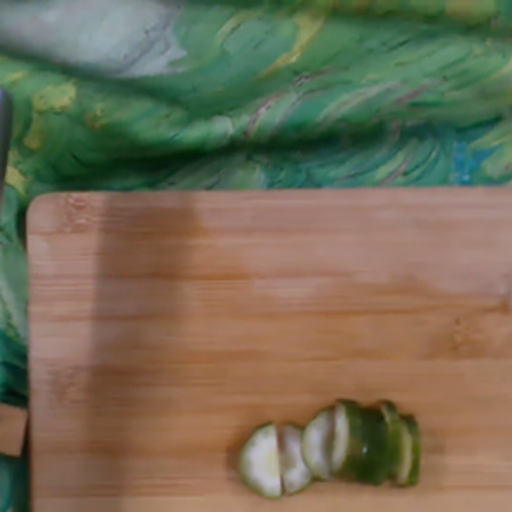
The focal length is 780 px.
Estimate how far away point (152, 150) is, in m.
0.354
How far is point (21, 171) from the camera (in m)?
0.364
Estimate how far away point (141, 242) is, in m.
0.358
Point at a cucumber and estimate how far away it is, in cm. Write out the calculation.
Pixel: (260, 464)
Edge pixels: (260, 427), (260, 495)
Span in pixels = 495 − 427 = 68 px
Physical span ≈ 3.0 cm
Distance = focal length × physical span / span in pixels = 780 × 3.0 / 68 = 34.4 cm
